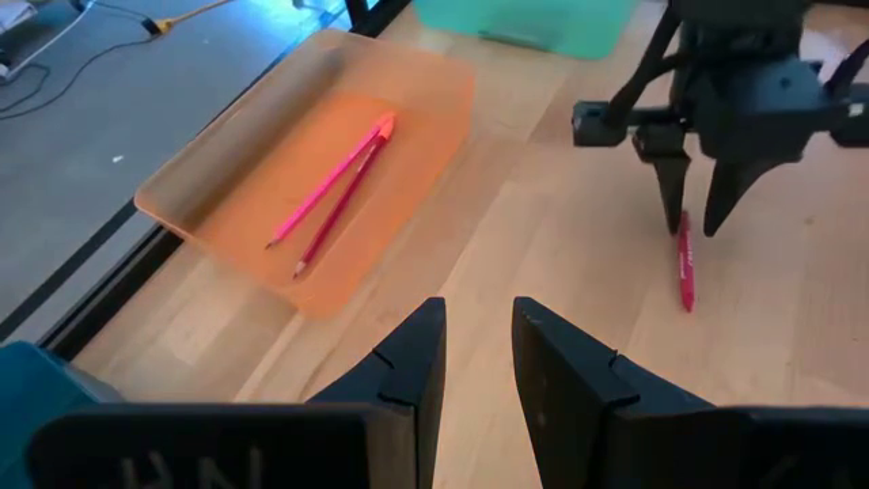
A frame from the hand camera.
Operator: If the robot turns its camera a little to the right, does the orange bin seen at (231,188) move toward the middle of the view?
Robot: no
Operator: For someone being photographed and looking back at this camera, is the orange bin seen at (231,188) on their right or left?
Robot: right
